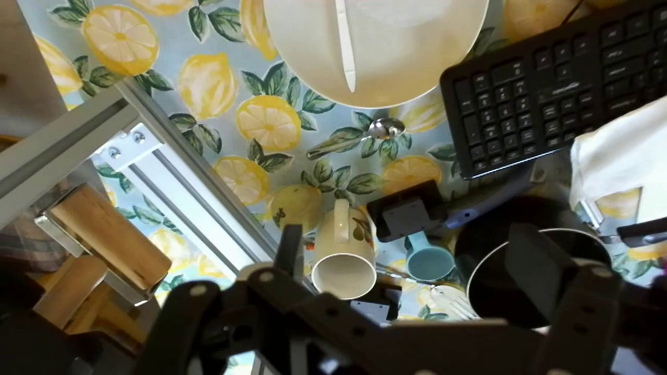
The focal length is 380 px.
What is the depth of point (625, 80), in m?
0.40
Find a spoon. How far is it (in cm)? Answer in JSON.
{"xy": [387, 128], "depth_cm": 44.7}
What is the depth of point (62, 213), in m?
0.34
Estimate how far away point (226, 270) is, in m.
0.57
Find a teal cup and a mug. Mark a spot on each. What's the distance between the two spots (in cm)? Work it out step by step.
Teal cup: pixel (429, 259), depth ≈ 56.2 cm
Mug: pixel (344, 274), depth ≈ 52.3 cm
Gap across the image ≈ 12.7 cm
Depth gap = 56.2 − 52.3 = 3.9 cm
Total distance = √(gap across the image² + depth gap²) = √(12.7² + 3.9²) = 13.3 cm
